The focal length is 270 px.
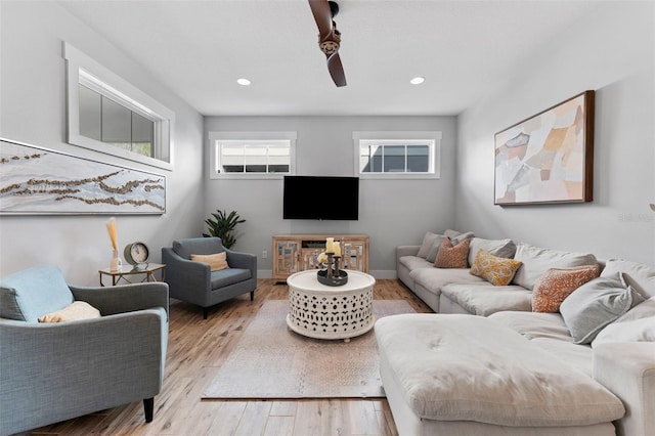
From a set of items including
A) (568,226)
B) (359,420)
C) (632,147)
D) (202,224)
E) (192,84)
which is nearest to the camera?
(359,420)

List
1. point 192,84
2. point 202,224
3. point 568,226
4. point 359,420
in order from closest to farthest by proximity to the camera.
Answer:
point 359,420 → point 568,226 → point 192,84 → point 202,224

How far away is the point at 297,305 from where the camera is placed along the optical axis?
8.25 feet

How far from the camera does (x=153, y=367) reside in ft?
4.94

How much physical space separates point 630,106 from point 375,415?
8.75 feet

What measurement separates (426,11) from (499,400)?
2.54m

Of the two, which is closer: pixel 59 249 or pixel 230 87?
pixel 59 249

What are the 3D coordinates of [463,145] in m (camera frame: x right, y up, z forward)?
(2.16, 1.15, 4.33)

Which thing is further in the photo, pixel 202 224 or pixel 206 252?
pixel 202 224

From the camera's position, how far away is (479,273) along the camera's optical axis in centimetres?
288

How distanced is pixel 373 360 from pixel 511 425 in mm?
1176

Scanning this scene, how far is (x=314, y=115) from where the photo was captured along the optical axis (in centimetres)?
449

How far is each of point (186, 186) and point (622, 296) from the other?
4567 mm

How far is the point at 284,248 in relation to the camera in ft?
13.8

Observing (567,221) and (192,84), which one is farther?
(192,84)

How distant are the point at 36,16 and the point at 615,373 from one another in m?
3.86

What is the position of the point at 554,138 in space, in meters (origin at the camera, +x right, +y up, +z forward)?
(2.05, 0.72, 2.47)

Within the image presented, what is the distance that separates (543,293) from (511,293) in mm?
294

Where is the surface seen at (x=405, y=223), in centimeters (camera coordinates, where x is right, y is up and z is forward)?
(133, -10, 462)

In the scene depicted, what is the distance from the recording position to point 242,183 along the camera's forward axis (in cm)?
459

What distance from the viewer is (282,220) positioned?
181 inches

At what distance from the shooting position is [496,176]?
337 cm

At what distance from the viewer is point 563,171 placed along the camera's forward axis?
238 cm
